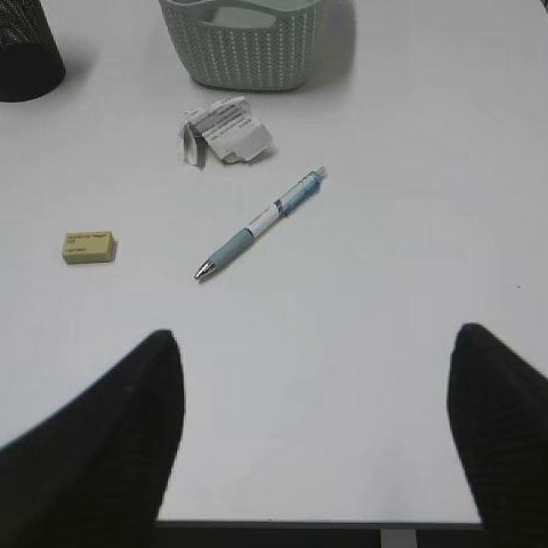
<question>lateral offset of the eraser from the end effector's fingertips.</question>
<answer>That's 16.4 cm to the left.</answer>
<question>quick one: wrist camera frame, up or down for the fingers to point at the basket at <235, 45></question>
<answer>Up in the wrist-cam view.</answer>
<question>Does aligning the hand with the basket at <235, 45> involve moving right?</question>
<answer>nope</answer>
<question>Lateral shift needed to align the end effector with the pale blue pen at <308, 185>?</question>
<answer>0.3 cm to the left, more or less.</answer>
